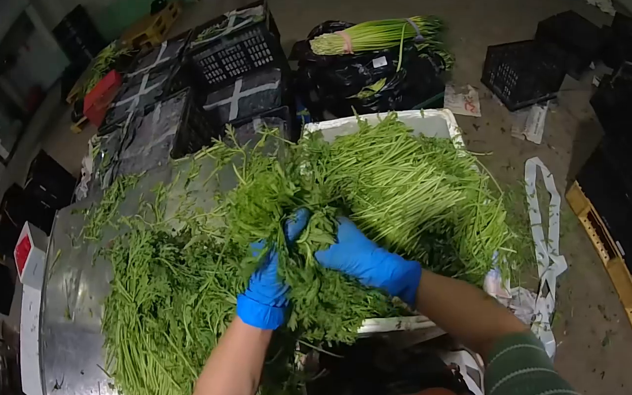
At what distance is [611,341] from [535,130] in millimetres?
1287

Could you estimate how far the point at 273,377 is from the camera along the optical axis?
0.451 m

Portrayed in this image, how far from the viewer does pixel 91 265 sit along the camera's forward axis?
2.491 feet

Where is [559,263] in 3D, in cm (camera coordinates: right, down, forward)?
(113.2, 30.9, 105.9)

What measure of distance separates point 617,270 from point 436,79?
4.408 feet

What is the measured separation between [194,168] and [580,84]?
254.1 centimetres

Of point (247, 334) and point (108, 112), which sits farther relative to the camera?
point (108, 112)

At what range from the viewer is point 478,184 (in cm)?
61.0

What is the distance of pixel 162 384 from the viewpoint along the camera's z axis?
469mm

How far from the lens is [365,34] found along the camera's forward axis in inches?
47.64

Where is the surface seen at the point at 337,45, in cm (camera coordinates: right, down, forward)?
(7.5, -66.9, 120.7)

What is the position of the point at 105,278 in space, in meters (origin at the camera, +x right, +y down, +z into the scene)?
(-0.641, 0.228, 0.721)

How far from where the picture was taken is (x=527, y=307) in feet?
3.333

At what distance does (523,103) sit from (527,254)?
100.5cm

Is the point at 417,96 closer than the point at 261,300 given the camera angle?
No

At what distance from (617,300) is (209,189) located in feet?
6.145

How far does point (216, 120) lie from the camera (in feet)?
4.719

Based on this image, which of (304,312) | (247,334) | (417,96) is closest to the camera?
(247,334)

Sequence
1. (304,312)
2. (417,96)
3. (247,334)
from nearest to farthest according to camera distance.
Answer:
(247,334) < (304,312) < (417,96)

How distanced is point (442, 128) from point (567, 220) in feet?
3.542

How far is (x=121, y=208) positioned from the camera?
821mm

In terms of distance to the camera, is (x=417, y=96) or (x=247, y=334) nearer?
(x=247, y=334)

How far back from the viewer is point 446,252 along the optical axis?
566 millimetres
